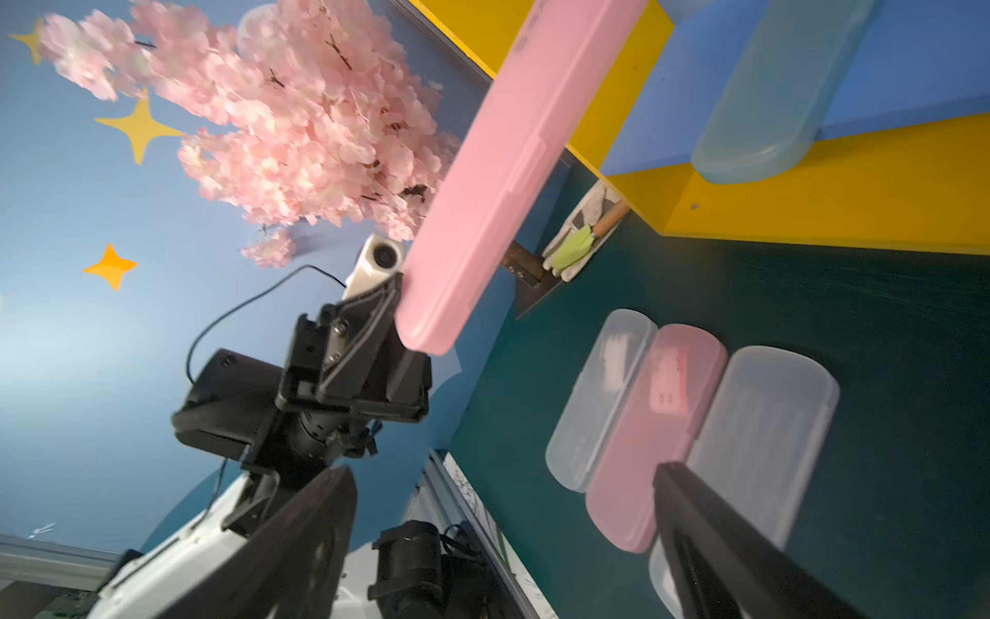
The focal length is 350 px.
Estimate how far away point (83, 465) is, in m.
0.531
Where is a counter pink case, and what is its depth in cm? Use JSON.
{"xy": [672, 392], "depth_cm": 35.8}
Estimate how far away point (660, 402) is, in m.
0.363
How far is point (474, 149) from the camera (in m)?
0.187
